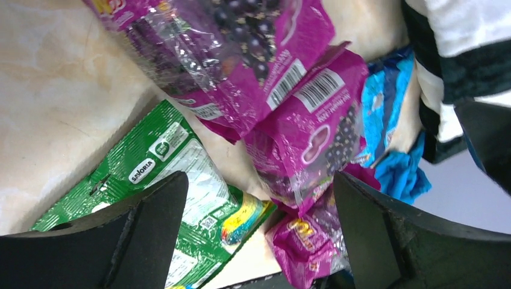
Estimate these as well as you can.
1. After going 40 millimeters forward, am I still short of the magenta candy bag @ x=305, y=239? Write 1 for yes and 0 for no.
0
2. Is the magenta candy bag @ x=305, y=239 located at the right of the gripper, in this picture? Write 1 for yes and 0 for no.
1
